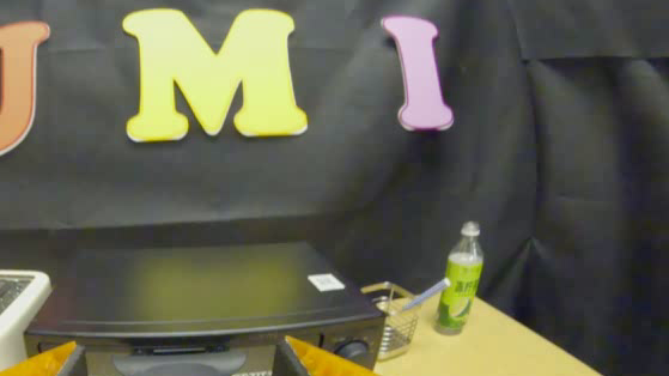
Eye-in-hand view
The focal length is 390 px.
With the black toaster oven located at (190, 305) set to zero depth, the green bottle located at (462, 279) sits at 26.7 centimetres.
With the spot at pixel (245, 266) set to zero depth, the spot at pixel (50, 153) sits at 12.4 centimetres.
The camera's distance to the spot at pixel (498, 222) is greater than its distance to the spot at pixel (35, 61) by 46.3 centimetres.
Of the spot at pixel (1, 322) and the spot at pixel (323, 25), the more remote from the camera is the spot at pixel (323, 25).
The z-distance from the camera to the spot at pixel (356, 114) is 80.1 centimetres.
